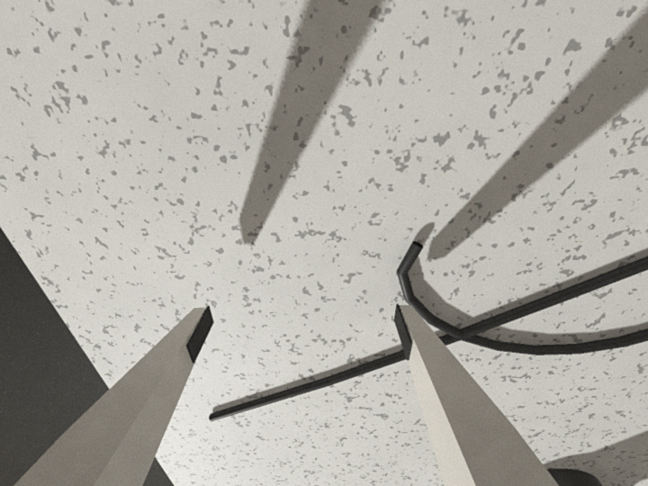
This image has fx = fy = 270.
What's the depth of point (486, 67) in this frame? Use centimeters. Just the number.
9.3

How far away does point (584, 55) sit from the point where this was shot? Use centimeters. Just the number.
9.0

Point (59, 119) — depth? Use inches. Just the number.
4.2

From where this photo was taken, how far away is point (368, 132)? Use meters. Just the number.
0.104

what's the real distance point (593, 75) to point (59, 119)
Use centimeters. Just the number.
19.8

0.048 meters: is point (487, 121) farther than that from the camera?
yep

